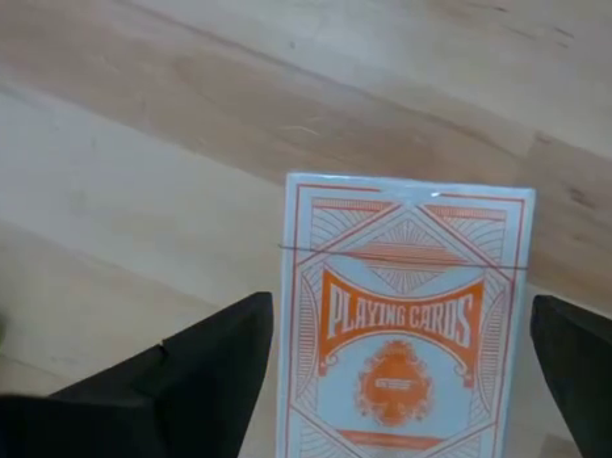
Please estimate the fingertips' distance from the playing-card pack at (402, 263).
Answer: 12 millimetres from the fingertips.
